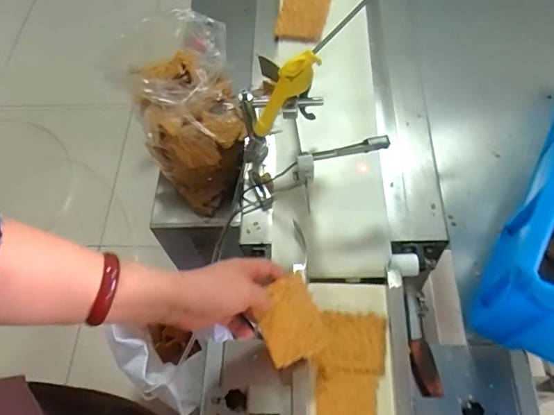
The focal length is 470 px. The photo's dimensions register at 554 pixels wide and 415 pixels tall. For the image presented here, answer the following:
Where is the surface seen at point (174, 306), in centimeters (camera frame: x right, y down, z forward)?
(-9.8, 9.4, 44.6)

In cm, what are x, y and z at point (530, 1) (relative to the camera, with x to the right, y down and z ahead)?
(53.4, -43.3, 98.6)

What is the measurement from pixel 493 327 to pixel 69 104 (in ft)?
5.426

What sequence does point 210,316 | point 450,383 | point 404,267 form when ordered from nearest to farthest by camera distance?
point 210,316 → point 450,383 → point 404,267

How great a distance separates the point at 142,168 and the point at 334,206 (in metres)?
0.941

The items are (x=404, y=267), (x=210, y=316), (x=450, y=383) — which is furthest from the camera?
(x=404, y=267)

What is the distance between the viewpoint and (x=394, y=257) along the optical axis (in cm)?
63.5

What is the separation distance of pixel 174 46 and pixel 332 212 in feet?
1.253

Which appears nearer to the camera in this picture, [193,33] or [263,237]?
[263,237]

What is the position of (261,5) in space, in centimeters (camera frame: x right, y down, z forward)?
(-3.2, -42.8, 99.0)

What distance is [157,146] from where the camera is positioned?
76.1 cm

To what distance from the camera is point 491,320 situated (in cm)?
46.6

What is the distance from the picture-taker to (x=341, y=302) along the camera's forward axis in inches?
23.76

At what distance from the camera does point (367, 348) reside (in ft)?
1.873

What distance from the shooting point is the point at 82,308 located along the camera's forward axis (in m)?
0.410

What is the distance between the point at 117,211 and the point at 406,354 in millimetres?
1157

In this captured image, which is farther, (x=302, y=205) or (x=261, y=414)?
(x=302, y=205)

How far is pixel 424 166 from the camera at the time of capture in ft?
2.326

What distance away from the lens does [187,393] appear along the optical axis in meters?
1.002

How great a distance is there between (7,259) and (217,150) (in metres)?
0.423

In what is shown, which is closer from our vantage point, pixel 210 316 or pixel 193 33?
pixel 210 316

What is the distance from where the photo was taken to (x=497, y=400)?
0.537 metres

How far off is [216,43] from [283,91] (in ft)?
0.579
